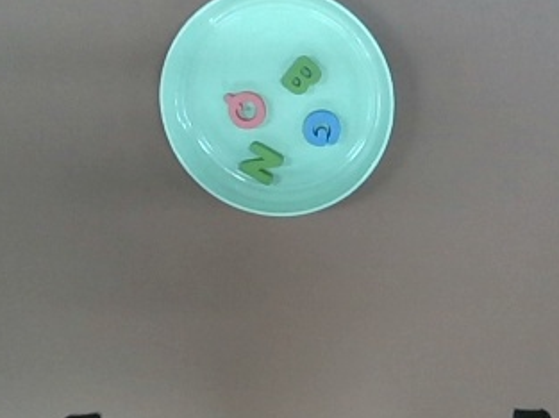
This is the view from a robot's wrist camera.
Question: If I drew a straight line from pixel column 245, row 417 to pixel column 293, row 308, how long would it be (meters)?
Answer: 0.134 meters

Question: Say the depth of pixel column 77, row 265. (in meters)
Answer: 0.691 meters

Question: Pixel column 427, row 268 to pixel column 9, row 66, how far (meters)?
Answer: 0.418 meters

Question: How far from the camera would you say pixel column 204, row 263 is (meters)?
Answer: 0.668 meters

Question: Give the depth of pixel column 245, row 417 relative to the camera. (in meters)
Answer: 0.717 meters

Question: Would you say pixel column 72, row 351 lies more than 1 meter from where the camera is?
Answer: No

